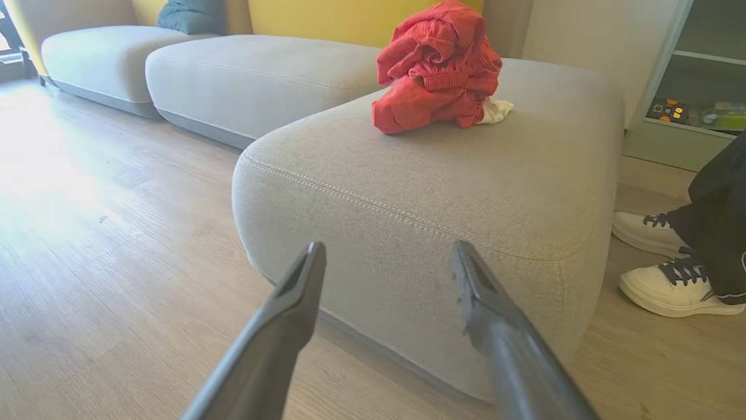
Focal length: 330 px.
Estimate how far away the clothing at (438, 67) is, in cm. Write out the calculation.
Physical span ≈ 15.8 cm
Edges: (433, 6), (443, 121)
Span in the image = sqrt((443 - 433)^2 + (121 - 6)^2) = 115 px
Depth = focal length * physical span / span in the image = 330 * 15.8 / 115 = 45.3 cm
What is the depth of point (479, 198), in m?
0.378
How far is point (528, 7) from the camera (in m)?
1.349
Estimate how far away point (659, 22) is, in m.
1.221
